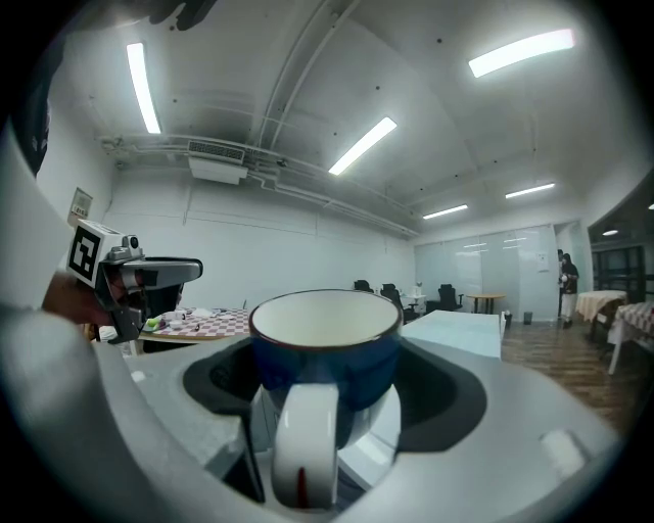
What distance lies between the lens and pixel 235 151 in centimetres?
192.9

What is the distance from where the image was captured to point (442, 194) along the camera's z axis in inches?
159.13

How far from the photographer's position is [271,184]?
9.169 feet

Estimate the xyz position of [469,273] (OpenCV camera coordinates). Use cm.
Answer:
(426.0, 40.2, 367.1)

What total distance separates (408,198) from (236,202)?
16.403 feet

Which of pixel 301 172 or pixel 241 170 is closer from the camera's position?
pixel 241 170

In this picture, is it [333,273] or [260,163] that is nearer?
[260,163]

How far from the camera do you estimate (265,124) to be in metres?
1.781

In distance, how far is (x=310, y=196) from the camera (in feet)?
10.027

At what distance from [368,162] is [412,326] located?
11.513 ft

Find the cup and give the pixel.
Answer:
(325, 336)

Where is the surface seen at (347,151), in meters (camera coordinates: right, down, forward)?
(0.278, -1.492, 1.864)

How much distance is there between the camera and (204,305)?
231.8cm

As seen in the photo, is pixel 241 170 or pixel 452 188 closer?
pixel 241 170

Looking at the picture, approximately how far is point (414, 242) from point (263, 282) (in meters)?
5.328

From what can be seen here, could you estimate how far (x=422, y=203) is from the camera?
15.581 ft

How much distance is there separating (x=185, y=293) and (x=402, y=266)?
5969mm

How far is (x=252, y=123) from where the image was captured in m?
1.810
